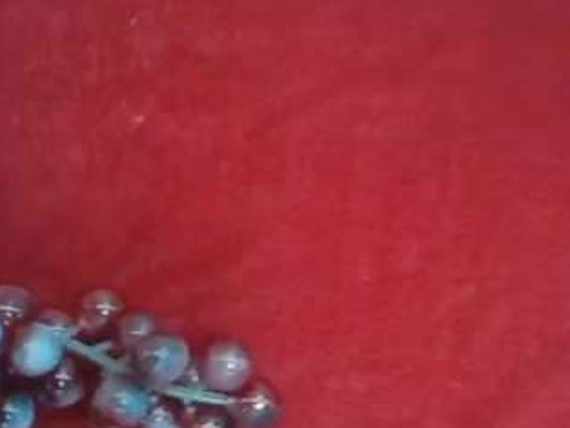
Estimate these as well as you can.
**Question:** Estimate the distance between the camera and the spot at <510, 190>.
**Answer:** Approximately 411mm.

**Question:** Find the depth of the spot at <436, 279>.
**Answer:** Roughly 402mm.

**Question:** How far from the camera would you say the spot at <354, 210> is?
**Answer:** Its depth is about 413mm.

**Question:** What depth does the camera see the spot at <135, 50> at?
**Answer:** That's 444mm.

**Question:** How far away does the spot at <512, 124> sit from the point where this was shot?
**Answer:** Maybe 419mm.

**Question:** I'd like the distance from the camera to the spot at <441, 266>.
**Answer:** 403mm.

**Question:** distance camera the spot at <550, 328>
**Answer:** Maybe 392mm.

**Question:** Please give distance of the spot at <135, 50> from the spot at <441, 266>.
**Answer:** About 148mm.

